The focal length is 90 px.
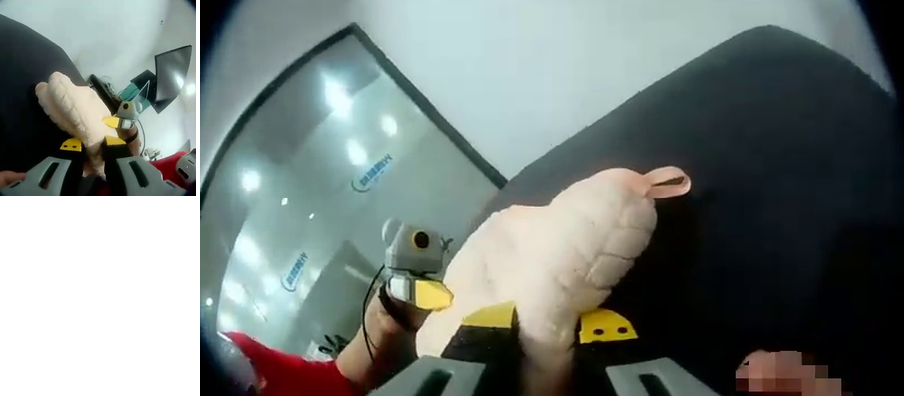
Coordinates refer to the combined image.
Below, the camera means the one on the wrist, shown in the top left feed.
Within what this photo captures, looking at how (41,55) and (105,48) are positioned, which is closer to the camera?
(41,55)

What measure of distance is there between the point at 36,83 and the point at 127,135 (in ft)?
1.117

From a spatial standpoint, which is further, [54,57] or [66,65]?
[66,65]

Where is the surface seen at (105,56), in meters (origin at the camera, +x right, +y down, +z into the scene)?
(0.097, -0.540, 1.022)

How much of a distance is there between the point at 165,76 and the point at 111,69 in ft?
3.576

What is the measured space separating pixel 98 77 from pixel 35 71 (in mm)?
1361

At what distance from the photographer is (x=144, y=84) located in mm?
958

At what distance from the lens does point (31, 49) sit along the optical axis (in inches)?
7.22

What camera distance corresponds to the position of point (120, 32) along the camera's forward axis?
2.403ft

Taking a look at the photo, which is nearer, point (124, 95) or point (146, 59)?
point (124, 95)

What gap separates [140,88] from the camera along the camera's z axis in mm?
955

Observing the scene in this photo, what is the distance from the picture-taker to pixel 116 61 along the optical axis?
4.271ft

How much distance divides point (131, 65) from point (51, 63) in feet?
6.259

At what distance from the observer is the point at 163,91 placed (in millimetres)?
632

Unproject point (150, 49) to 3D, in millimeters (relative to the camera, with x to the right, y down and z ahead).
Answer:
(1274, -1150, 1524)

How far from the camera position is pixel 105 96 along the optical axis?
4.147ft

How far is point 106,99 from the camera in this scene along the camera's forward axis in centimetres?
126.8
